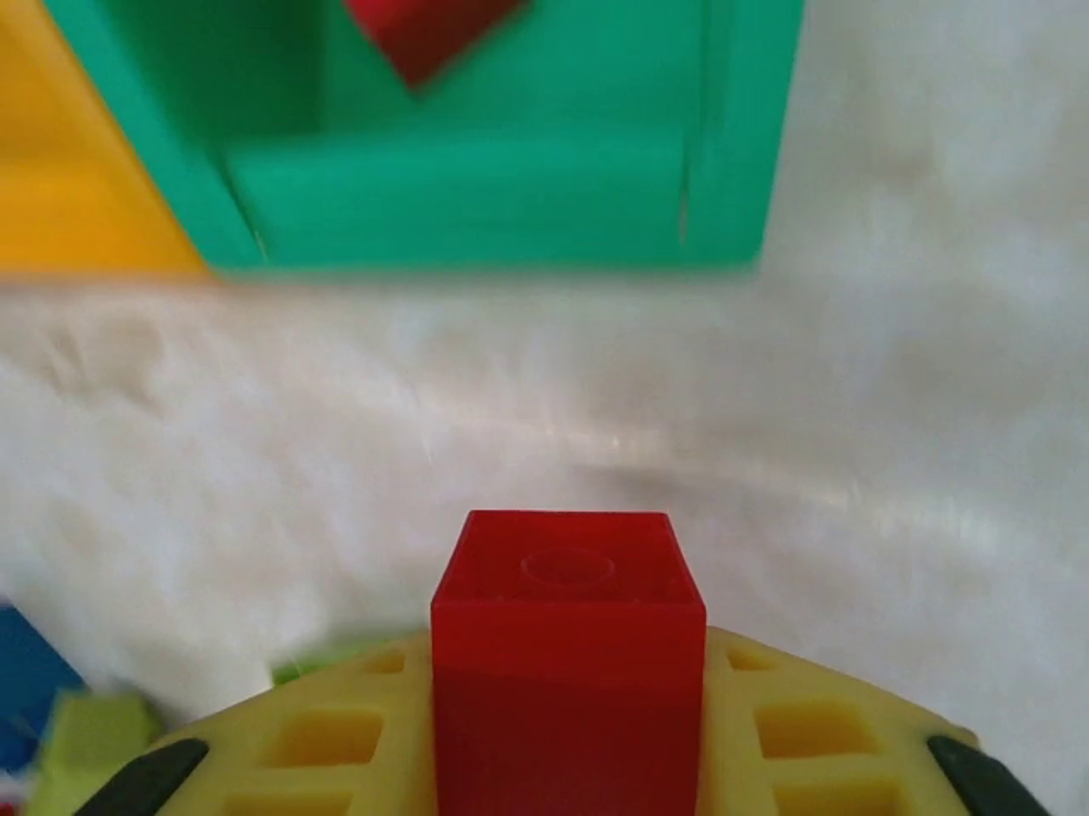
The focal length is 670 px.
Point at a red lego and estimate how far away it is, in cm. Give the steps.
Pixel: (569, 616)
Edges: (434, 663), (703, 663)
Size in pixels = 703 - 434 = 269 px
Real size ~ 3.0 cm
Distance from the camera = focal length * real size / size in pixels = 670 * 3.0 / 269 = 7.5 cm
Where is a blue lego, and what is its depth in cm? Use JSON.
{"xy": [36, 672], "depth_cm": 18.9}
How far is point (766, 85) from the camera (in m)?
0.104
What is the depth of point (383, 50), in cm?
15.0
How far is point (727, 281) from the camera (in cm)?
16.0
